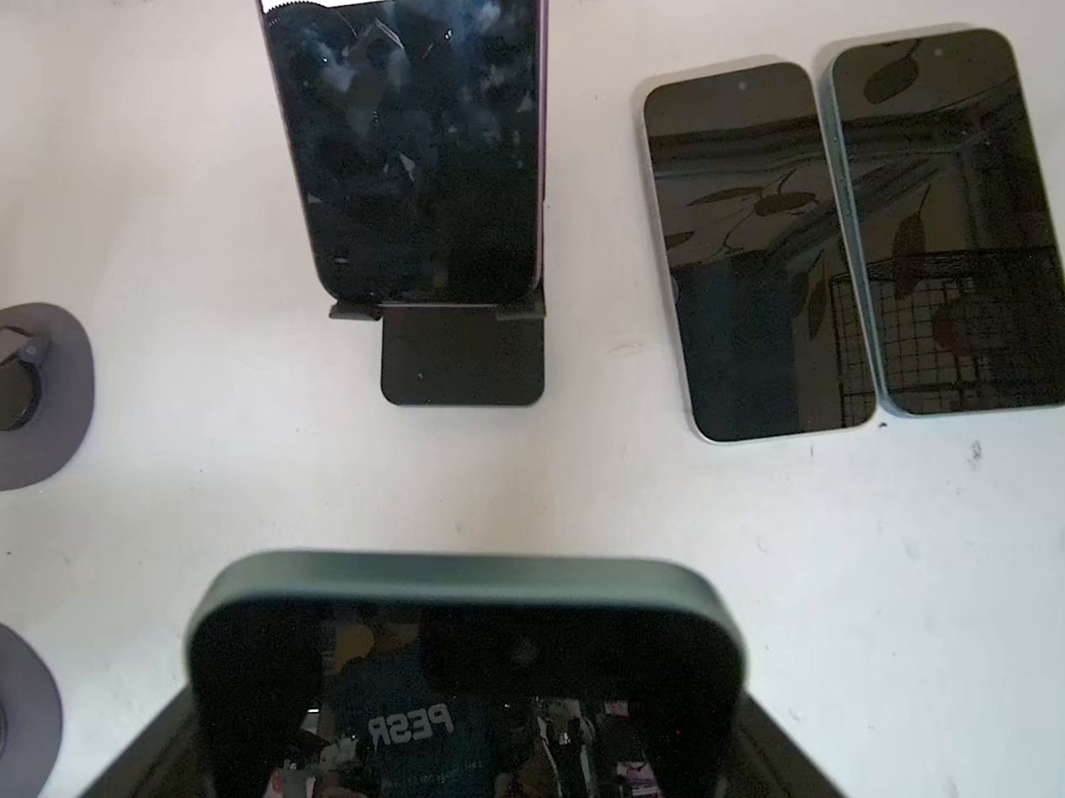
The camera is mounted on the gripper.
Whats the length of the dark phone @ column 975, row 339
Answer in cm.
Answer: 14.7 cm, roughly.
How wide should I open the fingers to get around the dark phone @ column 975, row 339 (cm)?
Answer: Roughly 7.2 cm.
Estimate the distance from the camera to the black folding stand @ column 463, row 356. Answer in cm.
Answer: Depth: 24.2 cm.
